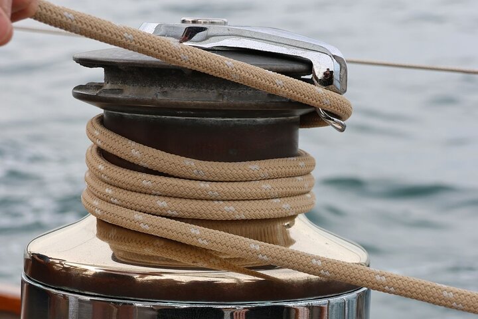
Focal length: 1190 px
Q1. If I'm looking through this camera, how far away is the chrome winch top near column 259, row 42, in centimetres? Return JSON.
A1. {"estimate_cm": 67.3}

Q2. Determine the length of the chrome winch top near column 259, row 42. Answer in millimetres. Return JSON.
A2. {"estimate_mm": 117}

